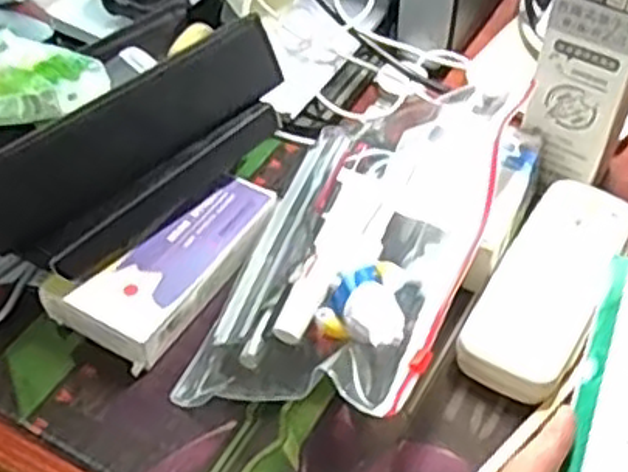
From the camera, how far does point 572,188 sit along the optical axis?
1.759ft

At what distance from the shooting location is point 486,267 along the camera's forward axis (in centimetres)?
49.7

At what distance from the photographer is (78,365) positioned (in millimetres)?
487

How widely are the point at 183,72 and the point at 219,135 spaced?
0.137 ft

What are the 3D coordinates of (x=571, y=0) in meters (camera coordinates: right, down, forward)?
(0.142, -0.129, 0.470)

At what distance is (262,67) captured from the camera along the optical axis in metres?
0.534

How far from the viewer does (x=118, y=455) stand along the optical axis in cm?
45.3

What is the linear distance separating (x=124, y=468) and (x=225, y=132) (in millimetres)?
201

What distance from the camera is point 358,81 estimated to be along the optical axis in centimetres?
64.3

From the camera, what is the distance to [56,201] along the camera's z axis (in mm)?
500

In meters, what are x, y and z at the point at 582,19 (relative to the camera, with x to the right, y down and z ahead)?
(0.149, -0.120, 0.474)

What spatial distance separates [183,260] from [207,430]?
0.101m

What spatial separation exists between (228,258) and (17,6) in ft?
1.042

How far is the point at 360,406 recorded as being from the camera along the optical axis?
0.382 m

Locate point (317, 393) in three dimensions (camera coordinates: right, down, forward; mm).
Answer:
(2, 88, 476)

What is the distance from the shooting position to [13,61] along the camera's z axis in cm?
53.3
